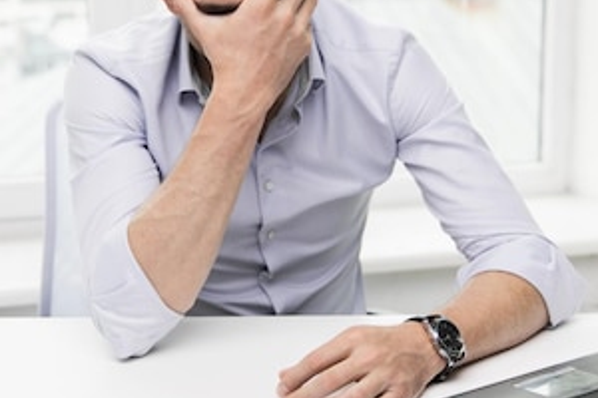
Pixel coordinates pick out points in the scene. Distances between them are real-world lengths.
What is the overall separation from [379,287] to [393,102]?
82 cm

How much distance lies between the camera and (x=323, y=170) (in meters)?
1.73

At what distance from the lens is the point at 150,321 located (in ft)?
4.57

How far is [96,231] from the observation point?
1530mm

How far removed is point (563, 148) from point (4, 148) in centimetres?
123

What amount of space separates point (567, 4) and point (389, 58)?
45.6 inches

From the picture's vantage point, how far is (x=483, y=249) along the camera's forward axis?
1.61 m

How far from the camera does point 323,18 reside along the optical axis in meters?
1.79

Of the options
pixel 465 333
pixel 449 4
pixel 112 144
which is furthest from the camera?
pixel 449 4

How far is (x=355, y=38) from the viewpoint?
177 centimetres

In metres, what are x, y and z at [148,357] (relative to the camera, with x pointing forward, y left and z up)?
(1.39, 0.17, -0.18)

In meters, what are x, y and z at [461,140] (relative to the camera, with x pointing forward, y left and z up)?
(1.69, -0.22, 0.08)

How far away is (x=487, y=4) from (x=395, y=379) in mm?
1680

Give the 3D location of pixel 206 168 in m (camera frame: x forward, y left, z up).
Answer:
(1.49, 0.11, 0.04)

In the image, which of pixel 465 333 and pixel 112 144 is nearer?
pixel 465 333

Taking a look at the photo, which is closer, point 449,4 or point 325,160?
point 325,160

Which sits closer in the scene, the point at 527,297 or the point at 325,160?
the point at 527,297

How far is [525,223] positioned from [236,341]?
0.43 m

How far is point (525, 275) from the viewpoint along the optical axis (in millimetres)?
1489

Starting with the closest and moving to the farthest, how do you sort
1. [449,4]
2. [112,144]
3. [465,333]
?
[465,333]
[112,144]
[449,4]

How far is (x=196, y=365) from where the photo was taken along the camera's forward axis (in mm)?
1366

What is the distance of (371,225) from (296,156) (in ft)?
3.00

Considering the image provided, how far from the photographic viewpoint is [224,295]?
1.75 meters
